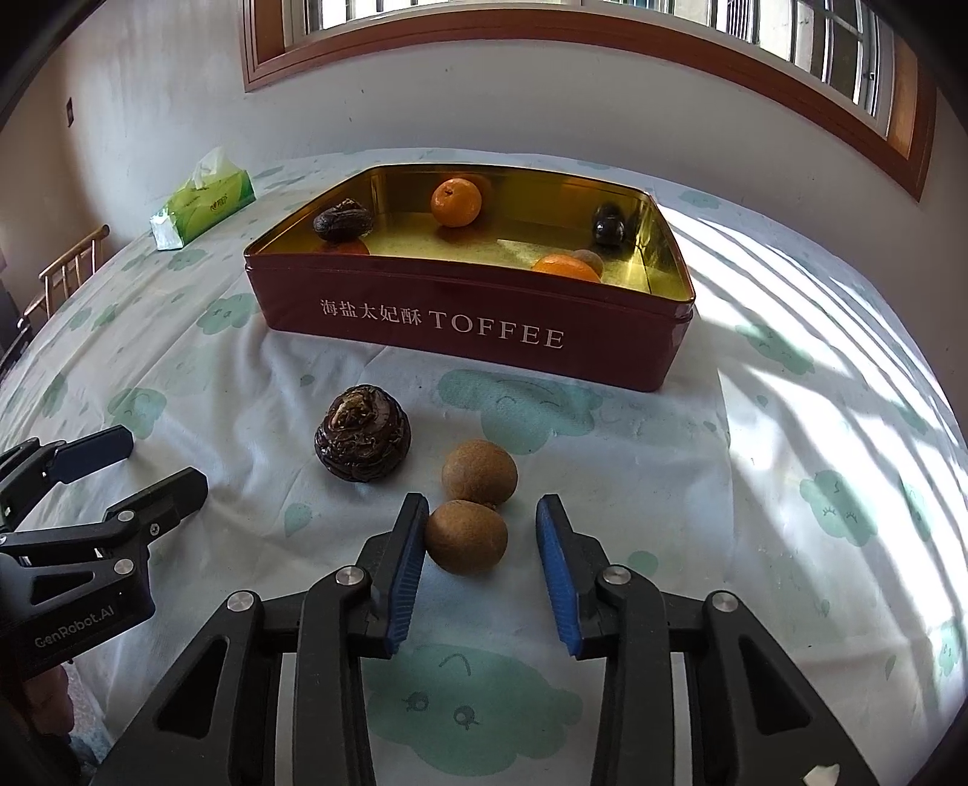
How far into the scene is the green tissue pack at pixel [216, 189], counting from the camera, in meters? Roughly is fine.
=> About 0.33 m from the camera.
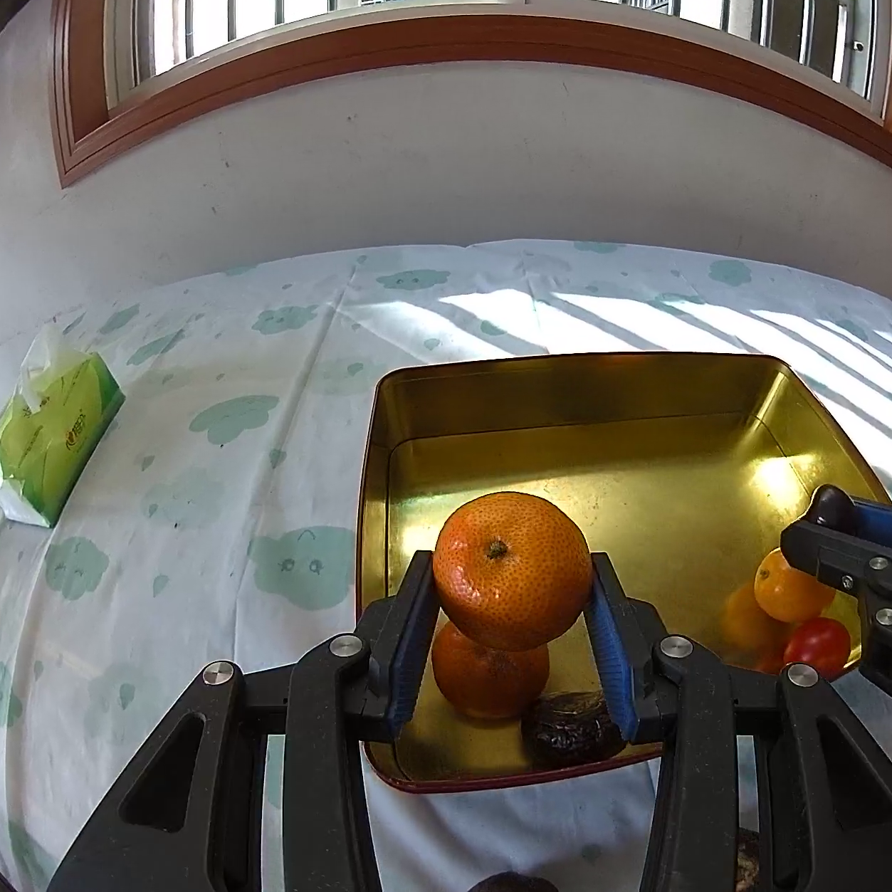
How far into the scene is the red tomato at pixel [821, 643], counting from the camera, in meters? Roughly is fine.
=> About 0.13 m from the camera.
